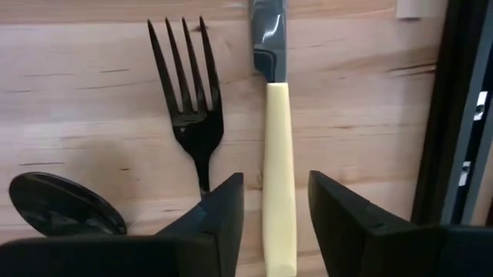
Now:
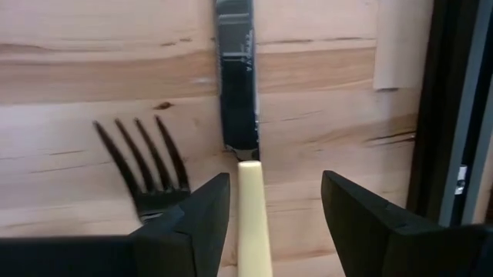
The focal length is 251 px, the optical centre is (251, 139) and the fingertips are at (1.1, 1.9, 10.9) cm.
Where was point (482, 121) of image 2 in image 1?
out of view
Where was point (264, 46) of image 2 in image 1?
out of view
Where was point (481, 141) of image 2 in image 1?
out of view
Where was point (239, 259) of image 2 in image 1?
[264, 191]
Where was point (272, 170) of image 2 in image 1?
[298, 96]
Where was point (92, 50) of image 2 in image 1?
out of view
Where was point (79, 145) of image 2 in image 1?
[127, 63]
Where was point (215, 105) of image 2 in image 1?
[246, 29]
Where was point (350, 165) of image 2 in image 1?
[372, 95]
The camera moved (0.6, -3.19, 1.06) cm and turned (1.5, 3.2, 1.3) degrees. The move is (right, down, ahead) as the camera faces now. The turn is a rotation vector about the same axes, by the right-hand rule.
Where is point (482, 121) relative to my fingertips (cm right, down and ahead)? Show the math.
Match in image 1: out of view, so can't triangulate
Estimated depth ≈ 10.5 cm
Right of the camera = (x - centre x) * depth / focal length = (482 - 251) * 10.5 / 251 = 9.7 cm
Down from the camera = (y - centre y) * depth / focal length = (121 - 139) * 10.5 / 251 = -0.8 cm
Offset = (right, down, depth) - fingertips = (9.7, -0.8, 10.5) - (1.1, 1.9, 10.9) = (8.6, -2.7, -0.4) cm
Between the fingers? no
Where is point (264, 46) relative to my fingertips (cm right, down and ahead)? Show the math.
Match in image 1: out of view, so can't triangulate
Estimated depth ≈ 9.7 cm
Right of the camera = (x - centre x) * depth / focal length = (264 - 251) * 9.7 / 251 = 0.5 cm
Down from the camera = (y - centre y) * depth / focal length = (46 - 139) * 9.7 / 251 = -3.6 cm
Offset = (right, down, depth) - fingertips = (0.5, -3.6, 9.7) - (1.1, 1.9, 10.9) = (-0.6, -5.5, -1.2) cm
Between the fingers? no
